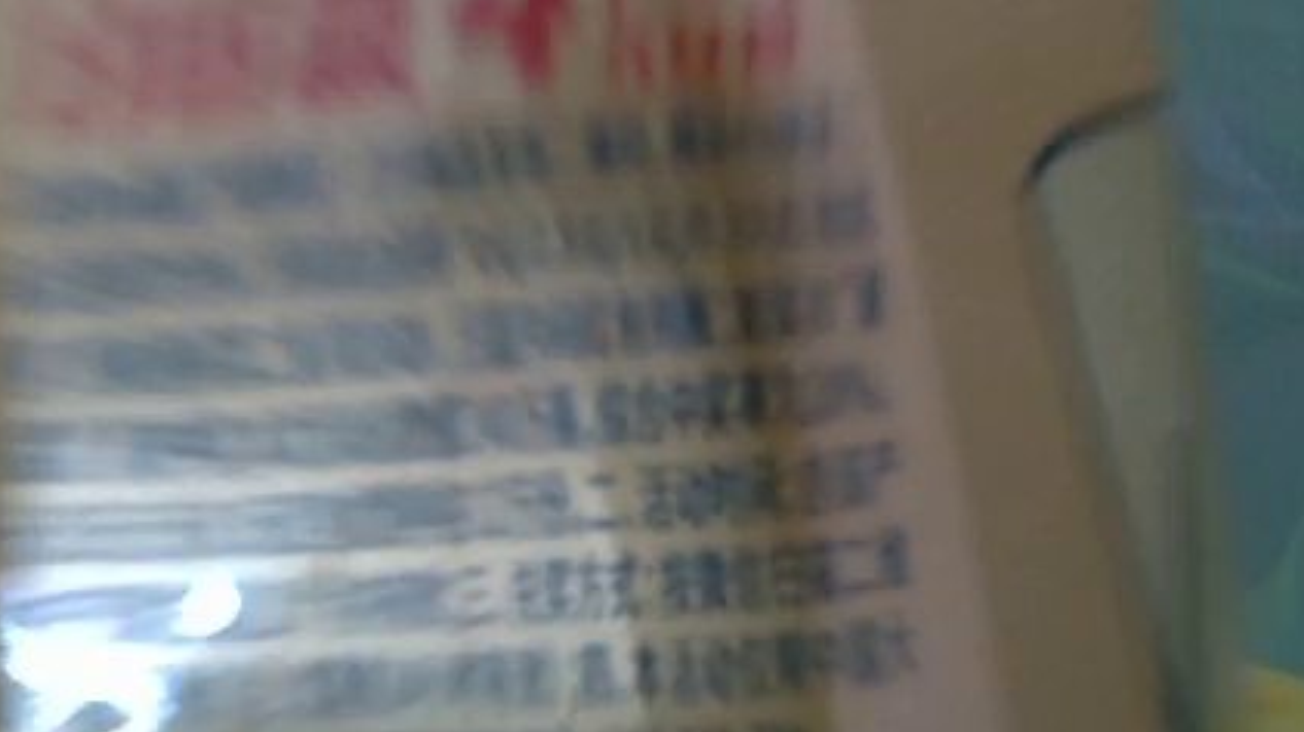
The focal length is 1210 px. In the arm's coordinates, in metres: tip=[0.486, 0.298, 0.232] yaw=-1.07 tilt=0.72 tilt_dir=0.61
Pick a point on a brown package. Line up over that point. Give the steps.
Brown package: at (539, 276)
Going straight down, the gripper lands at: (644, 687)
Error right in the image ≈ 0.000 m
Error up in the image ≈ 0.021 m
Image right, in the arm's axes = (cos(yaw), sin(yaw)) = (cos(-1.07), sin(-1.07)) = (0.480, -0.877)
Image up, in the arm's axes = (-sin(yaw), cos(yaw)) = (0.877, 0.480)
Move = error right · image right + error up · image up = 0.000 · (0.480, -0.877) + 0.021 · (0.877, 0.480) = (0.018, 0.010) m
Target = tip + move = (0.486, 0.298) + (0.018, 0.010) = (0.504, 0.308) m
Length of the move = √(0.018² + 0.010²) = 0.021 m
Lined up already (within 0.02 m)? 0.021 ≥ 0.02, so no
